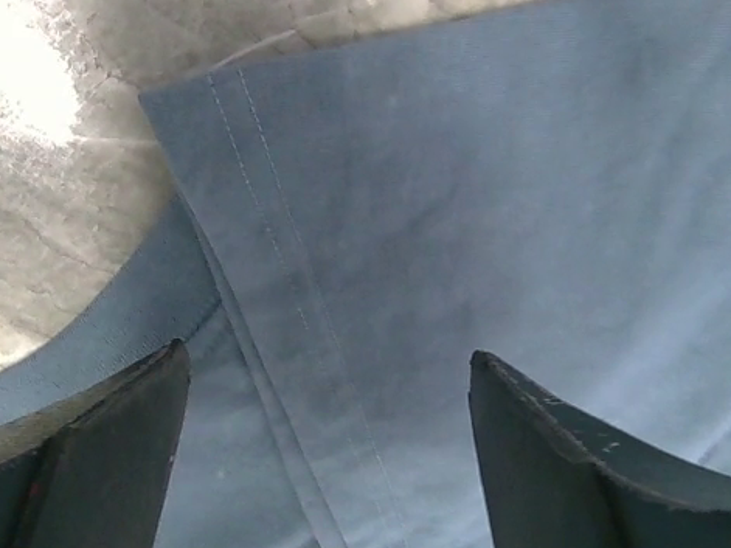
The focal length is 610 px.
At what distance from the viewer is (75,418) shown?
0.312 ft

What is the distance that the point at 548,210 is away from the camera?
0.549ft

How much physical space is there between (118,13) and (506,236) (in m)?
0.109

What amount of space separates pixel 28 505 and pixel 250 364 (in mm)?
96

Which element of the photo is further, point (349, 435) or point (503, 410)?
point (349, 435)

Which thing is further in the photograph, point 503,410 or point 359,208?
point 359,208

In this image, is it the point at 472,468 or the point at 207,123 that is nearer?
the point at 207,123

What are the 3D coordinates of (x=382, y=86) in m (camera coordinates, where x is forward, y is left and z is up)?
(0.141, -0.004, 0.043)

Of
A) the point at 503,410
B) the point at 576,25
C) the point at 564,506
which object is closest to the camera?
the point at 564,506

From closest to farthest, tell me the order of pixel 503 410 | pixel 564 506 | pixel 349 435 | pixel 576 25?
pixel 564 506, pixel 503 410, pixel 576 25, pixel 349 435

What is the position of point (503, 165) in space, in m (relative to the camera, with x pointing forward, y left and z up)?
(0.158, -0.035, 0.028)

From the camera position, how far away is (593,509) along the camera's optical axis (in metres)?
0.073

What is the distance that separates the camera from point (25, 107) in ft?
0.419

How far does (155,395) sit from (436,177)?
0.085 meters

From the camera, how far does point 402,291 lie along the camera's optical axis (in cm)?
17.1

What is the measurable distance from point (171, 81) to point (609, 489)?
11.4 cm

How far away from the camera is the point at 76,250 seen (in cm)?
14.6

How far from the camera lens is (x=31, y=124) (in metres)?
0.130

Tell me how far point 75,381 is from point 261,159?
0.082 metres

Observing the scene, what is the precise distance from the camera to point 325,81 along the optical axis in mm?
138

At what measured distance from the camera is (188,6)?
4.89 inches

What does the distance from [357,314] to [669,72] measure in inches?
3.99

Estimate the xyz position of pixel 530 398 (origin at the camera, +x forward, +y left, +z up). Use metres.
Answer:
(0.108, -0.029, -0.022)
